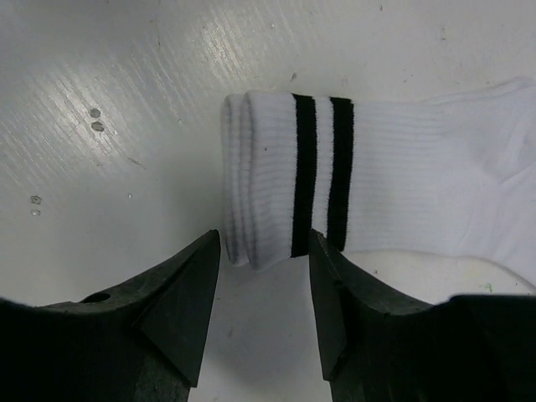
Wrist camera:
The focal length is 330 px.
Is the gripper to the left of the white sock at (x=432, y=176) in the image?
yes
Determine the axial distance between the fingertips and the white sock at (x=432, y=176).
approximately 3.7 centimetres
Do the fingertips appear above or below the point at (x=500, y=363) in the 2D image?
above
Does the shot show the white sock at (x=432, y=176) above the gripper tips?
yes
